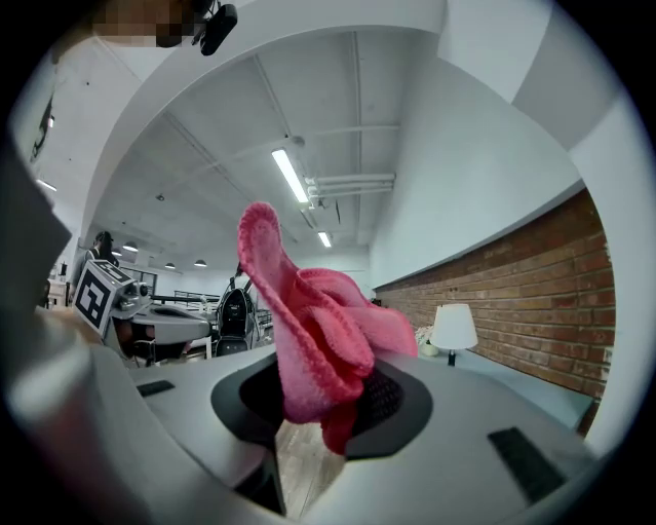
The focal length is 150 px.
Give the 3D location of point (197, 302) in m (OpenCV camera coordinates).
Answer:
(-2.403, 0.744, 2.302)

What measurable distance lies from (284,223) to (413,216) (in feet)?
11.70

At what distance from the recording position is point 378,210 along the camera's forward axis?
3.15 metres

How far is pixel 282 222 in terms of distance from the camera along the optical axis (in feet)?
13.71

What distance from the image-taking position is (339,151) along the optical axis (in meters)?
2.00

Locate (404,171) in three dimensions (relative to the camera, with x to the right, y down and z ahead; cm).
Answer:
(87.1, -103.2, 148.9)

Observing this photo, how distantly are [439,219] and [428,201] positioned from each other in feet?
0.75

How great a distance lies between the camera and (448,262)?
1.08 meters

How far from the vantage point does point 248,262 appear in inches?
2.67

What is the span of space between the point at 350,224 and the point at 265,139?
2.86 metres

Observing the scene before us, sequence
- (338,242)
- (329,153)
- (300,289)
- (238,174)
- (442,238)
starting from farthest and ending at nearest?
(338,242), (238,174), (329,153), (442,238), (300,289)

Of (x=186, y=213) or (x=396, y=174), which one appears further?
(x=186, y=213)

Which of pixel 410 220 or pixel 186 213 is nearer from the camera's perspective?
pixel 410 220

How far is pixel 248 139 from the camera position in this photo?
1751mm

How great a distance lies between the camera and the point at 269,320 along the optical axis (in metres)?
4.72

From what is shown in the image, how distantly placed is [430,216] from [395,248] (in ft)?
3.52

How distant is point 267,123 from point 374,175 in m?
1.62

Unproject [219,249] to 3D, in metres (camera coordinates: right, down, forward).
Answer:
(-4.380, -0.533, 5.450)

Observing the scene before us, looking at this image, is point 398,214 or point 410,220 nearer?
point 410,220

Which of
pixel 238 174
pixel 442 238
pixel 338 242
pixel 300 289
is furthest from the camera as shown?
pixel 338 242

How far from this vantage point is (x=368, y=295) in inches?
186.33

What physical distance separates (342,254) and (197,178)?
4.46 meters

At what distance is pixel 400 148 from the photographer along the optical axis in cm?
147.7
